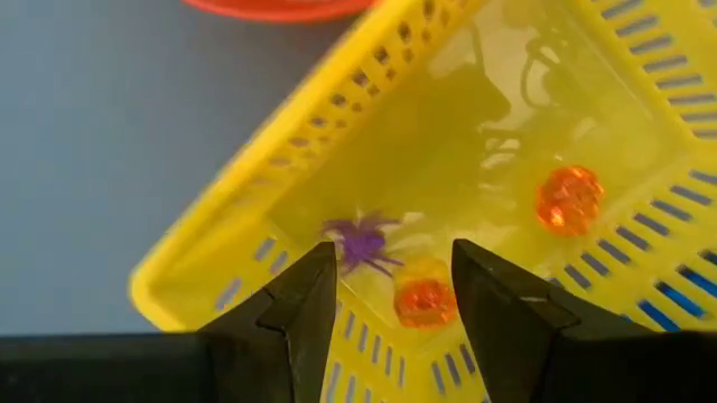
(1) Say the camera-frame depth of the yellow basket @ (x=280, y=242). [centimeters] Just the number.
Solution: 13.6
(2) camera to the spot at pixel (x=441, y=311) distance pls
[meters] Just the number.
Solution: 0.141
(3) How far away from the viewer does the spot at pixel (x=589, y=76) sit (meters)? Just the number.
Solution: 0.119
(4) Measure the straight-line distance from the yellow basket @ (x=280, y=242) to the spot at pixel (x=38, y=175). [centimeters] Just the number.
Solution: 9.9
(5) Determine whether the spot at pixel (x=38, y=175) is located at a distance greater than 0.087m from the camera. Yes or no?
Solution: Yes.
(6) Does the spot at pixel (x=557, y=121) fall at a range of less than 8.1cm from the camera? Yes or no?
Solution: No.
